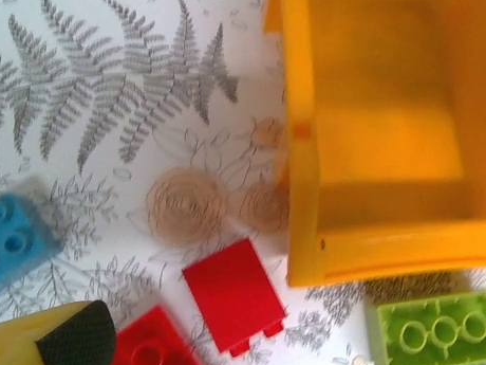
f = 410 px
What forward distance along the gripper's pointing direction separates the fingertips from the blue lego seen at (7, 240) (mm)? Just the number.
72
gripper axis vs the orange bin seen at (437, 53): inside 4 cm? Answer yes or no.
no
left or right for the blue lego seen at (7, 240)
left
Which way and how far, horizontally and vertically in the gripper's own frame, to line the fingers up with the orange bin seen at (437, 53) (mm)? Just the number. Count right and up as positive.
80, 25
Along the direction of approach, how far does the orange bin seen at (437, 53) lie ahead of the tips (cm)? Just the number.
18.9
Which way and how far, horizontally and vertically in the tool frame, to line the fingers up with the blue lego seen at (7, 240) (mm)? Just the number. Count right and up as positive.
-127, -31
